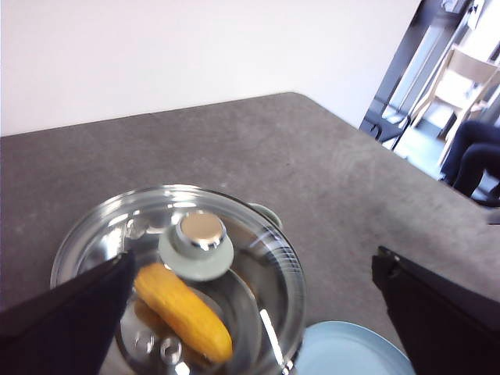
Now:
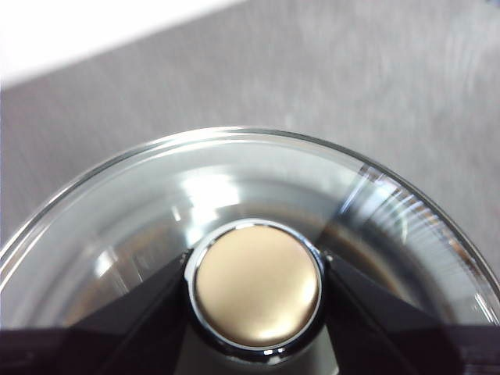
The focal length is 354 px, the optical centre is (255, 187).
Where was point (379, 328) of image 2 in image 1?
on the gripper
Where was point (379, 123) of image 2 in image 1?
[284, 194]
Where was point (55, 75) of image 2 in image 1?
[54, 132]
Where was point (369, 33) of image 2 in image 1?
[283, 140]
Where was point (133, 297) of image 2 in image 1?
on the gripper
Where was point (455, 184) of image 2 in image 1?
[327, 235]
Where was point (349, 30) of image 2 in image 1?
[271, 136]
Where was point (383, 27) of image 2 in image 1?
[293, 138]
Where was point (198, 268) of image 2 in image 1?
moved
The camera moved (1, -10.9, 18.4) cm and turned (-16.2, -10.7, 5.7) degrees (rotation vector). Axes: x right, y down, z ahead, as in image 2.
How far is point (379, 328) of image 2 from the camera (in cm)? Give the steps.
Same point in image 1: it moves with the camera, so can't triangulate
Depth: about 7.9 cm
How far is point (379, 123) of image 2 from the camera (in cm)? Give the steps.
Same point in image 1: (284, 194)
Lens distortion: small
Corrected for the turn = (284, 194) rotated by (16.2, 10.7, -5.7) degrees = (350, 83)
Disparity in y = 83 - 123 = -40 px
Pixels from centre = 83 - 187 = -104 px
Depth = (focal length * move down - pixels from centre * move ahead) / disparity = (354 * (-10.9) - (-104) * 18.4) / (-40) = (-3858.6 - (-1913.6)) / (-40) = -1945 / (-40) = 48.6 cm
